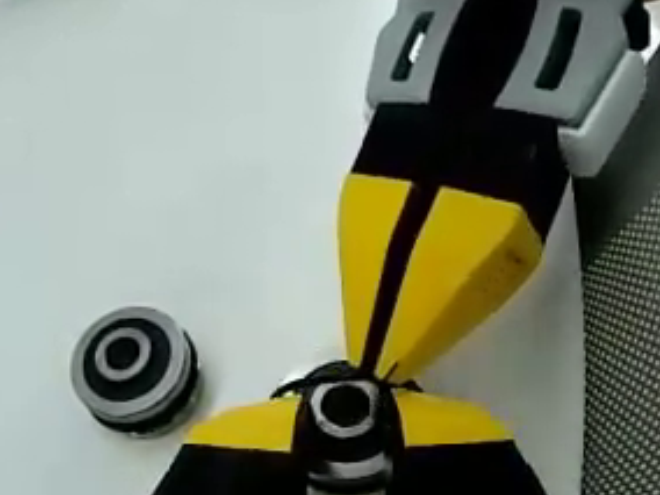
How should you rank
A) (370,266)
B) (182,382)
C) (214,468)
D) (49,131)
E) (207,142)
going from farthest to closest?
(49,131) → (207,142) → (182,382) → (370,266) → (214,468)

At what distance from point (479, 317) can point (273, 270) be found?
9.8 centimetres

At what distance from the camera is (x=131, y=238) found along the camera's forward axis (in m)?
0.21

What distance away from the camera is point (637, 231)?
18.3 centimetres

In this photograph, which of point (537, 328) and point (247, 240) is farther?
point (247, 240)

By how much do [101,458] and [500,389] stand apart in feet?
0.43

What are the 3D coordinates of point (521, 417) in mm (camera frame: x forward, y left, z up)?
(140, -58, -55)

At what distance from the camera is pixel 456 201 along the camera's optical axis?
102mm

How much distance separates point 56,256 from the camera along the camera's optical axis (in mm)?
203

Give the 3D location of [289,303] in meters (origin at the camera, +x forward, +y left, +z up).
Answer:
(0.178, 0.015, -0.020)

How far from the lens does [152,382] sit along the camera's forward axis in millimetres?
138

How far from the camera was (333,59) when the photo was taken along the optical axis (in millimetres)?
304

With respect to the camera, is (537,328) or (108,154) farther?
(108,154)

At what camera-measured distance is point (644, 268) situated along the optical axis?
17.1 cm

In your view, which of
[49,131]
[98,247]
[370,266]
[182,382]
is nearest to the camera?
[370,266]

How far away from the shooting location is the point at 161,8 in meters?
0.42

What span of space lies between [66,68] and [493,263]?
0.39 meters

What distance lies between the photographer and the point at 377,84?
0.13 m

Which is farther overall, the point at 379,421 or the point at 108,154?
the point at 108,154

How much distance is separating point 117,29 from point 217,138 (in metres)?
0.24

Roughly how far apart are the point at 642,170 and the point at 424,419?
167mm

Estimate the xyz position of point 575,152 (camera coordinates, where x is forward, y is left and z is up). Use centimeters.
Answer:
(9.6, -5.3, 2.0)

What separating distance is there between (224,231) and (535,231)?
5.44 inches
